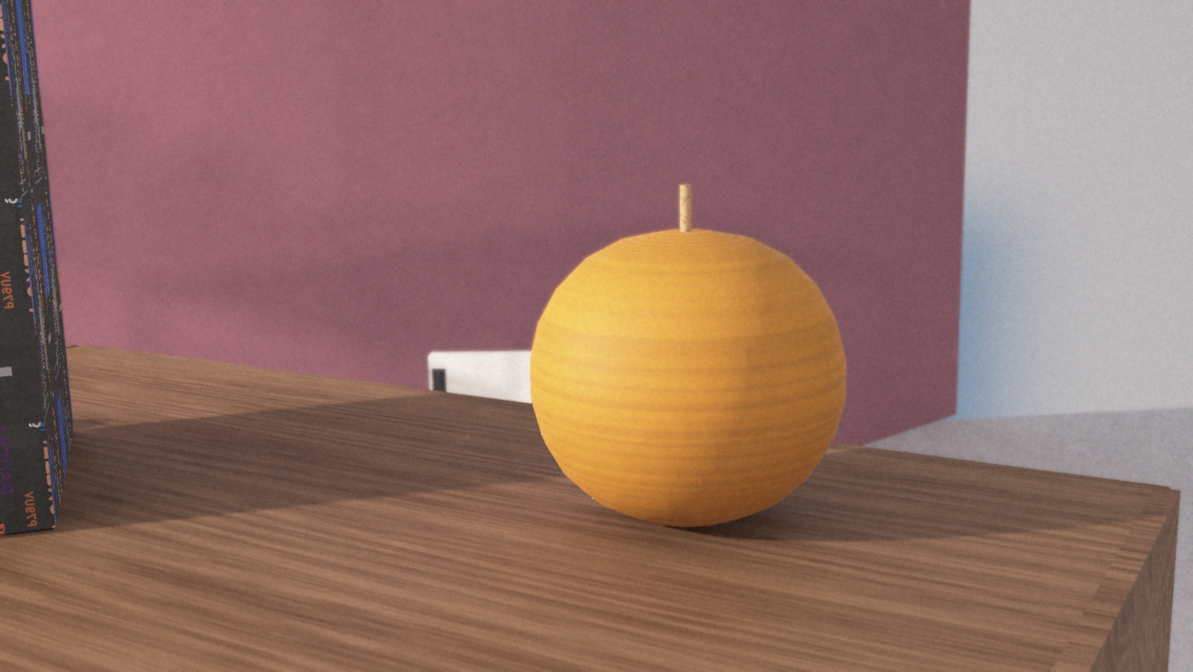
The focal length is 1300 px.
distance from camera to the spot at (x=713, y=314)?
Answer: ~26.1 centimetres
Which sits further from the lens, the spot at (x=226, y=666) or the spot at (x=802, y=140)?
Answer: The spot at (x=802, y=140)
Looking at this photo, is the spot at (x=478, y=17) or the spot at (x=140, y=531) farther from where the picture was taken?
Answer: The spot at (x=478, y=17)
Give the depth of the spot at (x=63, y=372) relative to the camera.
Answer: ~36.2 centimetres
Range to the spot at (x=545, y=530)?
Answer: ~29.1 centimetres
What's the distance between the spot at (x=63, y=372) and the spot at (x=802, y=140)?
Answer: ~423.5 centimetres
